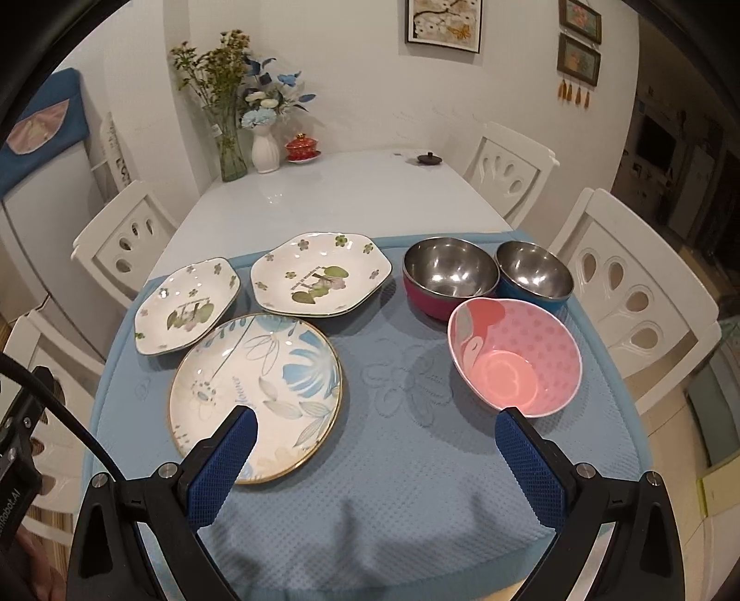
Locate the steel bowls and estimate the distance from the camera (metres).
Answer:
[449, 268], 0.358 metres

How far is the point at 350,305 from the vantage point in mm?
338

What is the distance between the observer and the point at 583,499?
1.94 inches

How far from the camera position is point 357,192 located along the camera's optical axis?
2.000ft

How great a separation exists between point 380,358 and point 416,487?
5.64 inches

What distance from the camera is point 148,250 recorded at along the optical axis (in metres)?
0.54

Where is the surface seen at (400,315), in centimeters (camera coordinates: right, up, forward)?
(3.6, 1.5, 35.2)

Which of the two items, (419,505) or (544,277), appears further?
(544,277)

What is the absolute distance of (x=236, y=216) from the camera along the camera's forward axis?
57.3 cm

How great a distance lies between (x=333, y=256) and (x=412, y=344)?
18.9 cm

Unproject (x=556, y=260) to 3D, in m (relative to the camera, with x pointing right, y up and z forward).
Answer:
(0.259, 0.095, 0.335)

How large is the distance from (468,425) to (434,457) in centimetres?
4.7

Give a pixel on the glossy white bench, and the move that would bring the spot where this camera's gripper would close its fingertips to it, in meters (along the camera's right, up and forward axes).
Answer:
[333,194], offset (-0.088, 0.342, 0.476)

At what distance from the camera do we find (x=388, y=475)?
23.5 centimetres

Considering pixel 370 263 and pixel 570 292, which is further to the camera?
pixel 370 263

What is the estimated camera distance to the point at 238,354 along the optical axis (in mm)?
315

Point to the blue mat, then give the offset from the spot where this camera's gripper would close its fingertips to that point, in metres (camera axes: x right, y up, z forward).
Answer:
[393,463], offset (0.019, -0.086, 0.112)

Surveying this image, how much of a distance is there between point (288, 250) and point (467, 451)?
0.36m

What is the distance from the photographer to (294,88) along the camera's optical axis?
1.996ft

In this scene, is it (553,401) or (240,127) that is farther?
(240,127)
